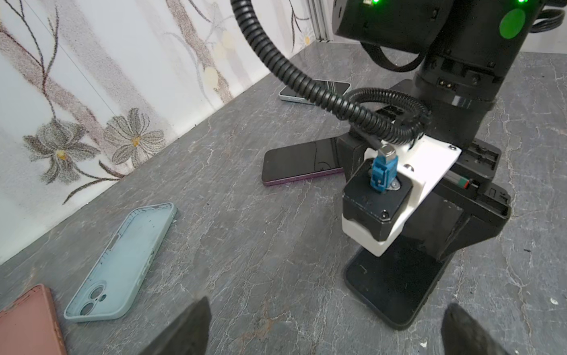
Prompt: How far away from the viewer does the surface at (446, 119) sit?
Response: Around 17.2 cm.

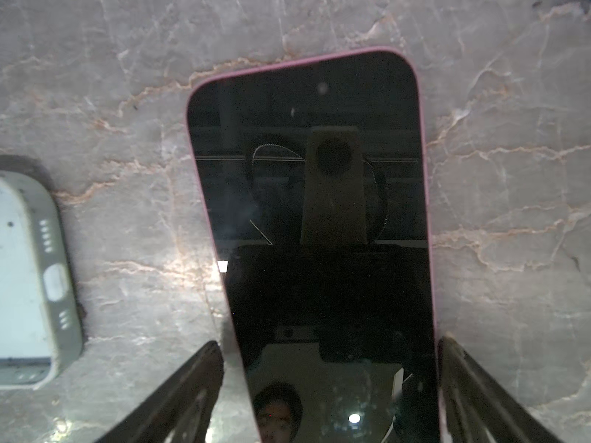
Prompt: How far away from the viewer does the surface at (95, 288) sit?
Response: Around 10.7 cm.

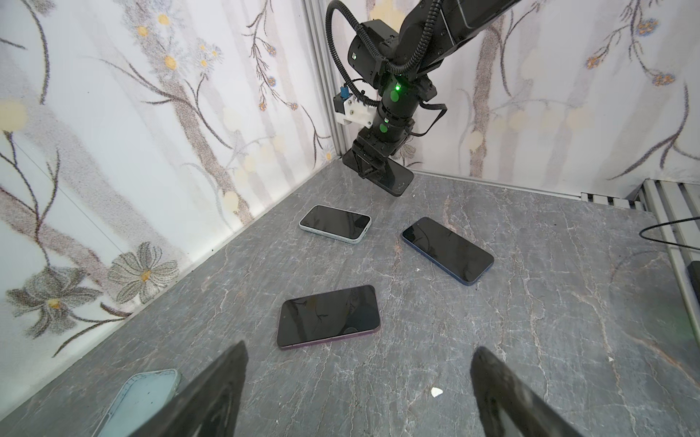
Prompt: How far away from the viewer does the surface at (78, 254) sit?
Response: Around 39.0 cm.

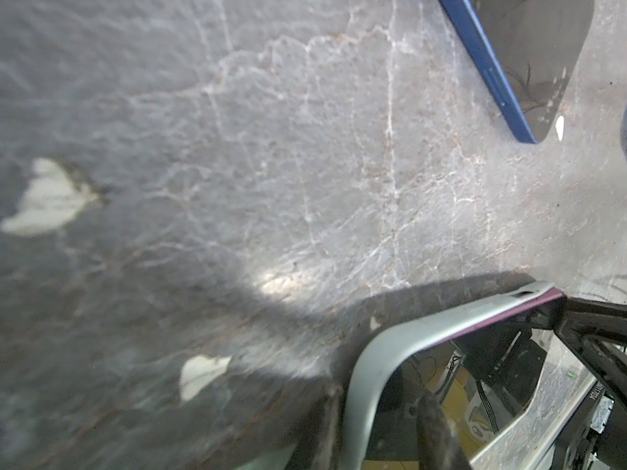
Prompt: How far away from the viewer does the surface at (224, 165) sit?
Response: Around 6.8 cm.

